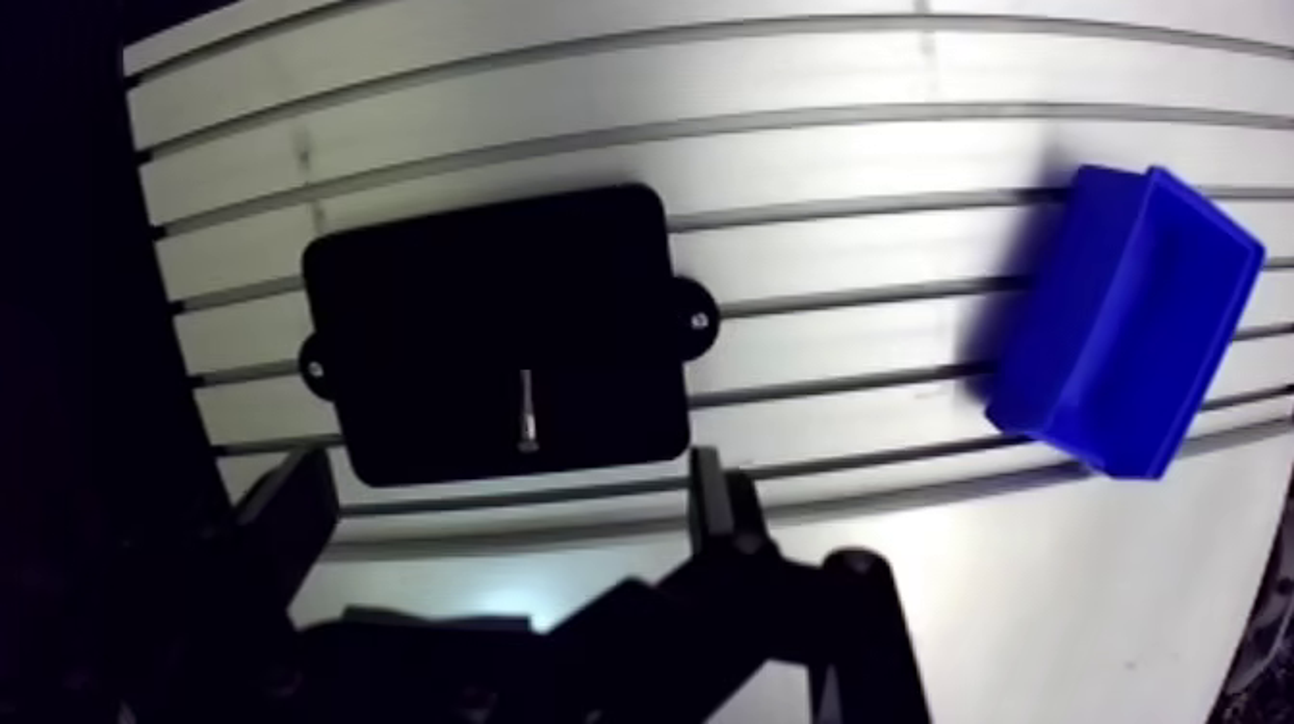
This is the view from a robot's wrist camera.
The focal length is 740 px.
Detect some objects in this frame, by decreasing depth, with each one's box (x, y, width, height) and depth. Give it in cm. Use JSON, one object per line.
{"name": "metal screw", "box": [518, 370, 21, 82], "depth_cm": 40.3}
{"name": "blue plastic bin", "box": [988, 166, 275, 313], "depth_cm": 39.4}

